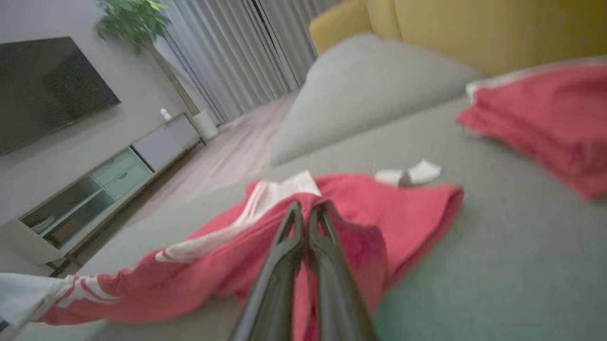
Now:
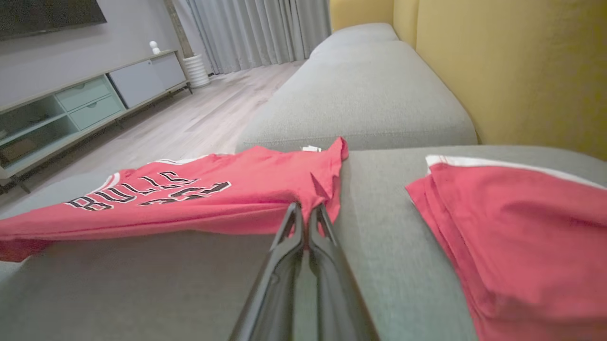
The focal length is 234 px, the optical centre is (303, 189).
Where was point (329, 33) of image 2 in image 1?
[315, 57]
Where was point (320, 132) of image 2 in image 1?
[346, 125]
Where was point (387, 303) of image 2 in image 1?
[484, 201]
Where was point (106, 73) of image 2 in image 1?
[130, 145]
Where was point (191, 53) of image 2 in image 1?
[197, 110]
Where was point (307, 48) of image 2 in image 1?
[298, 77]
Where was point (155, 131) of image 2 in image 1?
[183, 185]
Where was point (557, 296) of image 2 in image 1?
out of view
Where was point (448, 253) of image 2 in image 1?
[521, 147]
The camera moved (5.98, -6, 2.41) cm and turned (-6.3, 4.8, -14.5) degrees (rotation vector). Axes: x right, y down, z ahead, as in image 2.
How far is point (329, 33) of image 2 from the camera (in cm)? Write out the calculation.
Match in image 1: (315, 57)
Lens distortion: small
Corrected for the turn = (315, 57) rotated by (6.3, -4.8, 14.5) degrees = (334, 27)
Disparity in y = 27 - 33 = -6 px, too small to triangulate
Depth by eye ≈ 305.0 cm
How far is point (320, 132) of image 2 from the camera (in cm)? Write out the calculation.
Match in image 1: (346, 125)
Lens distortion: small
Corrected for the turn = (346, 125) rotated by (6.3, -4.8, 14.5) degrees = (345, 109)
Disparity in x = 345 - 320 = 25 px
Pixels from centre = 345 - 303 = 42 px
Depth = (focal length * move right - pixels from centre * move ahead) / disparity = (234 * 5.98 - 42 * 2.41) / 25 = (1399.32 - 101.22) / 25 = 1298.1 / 25 = 51.9 cm
